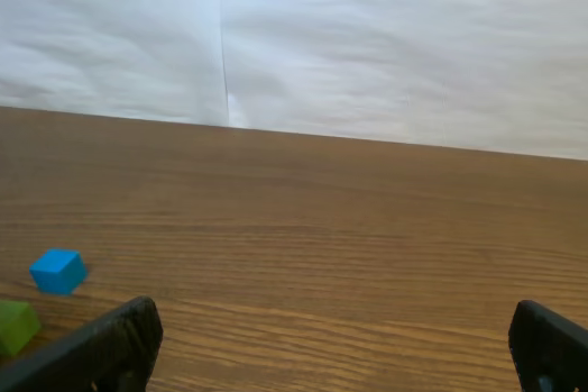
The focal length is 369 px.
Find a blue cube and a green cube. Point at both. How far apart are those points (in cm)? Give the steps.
Blue cube: at (57, 269), depth ≈ 30.0 cm
Green cube: at (6, 326), depth ≈ 25.4 cm
Offset in the image plane ≈ 3.1 cm
Depth offset = 30.0 - 25.4 = 4.6 cm
Straight-line distance = √(offset in the image plane² + depth offset²) = √(3.1² + 4.6²) = 5.5 cm
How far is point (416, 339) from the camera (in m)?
0.297
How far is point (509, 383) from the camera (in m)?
0.271
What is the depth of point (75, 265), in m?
0.315
